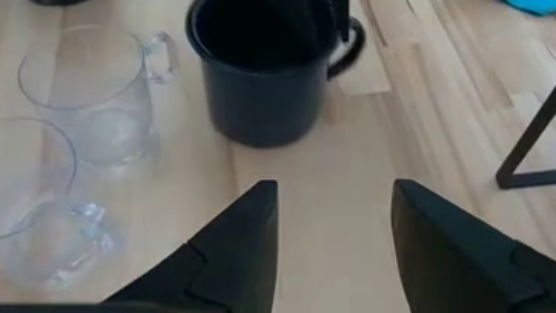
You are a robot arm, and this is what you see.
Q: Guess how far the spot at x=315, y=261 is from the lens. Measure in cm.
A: Approximately 32.5 cm.
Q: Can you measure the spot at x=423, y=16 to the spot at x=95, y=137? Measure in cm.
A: About 30.7 cm apart.
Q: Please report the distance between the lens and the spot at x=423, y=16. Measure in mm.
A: The camera is 457 mm from the spot at x=423, y=16.
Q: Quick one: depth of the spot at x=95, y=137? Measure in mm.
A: Looks like 375 mm.
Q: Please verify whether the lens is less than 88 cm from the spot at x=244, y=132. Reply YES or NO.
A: YES.
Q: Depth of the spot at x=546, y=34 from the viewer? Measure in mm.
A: 447 mm or so.
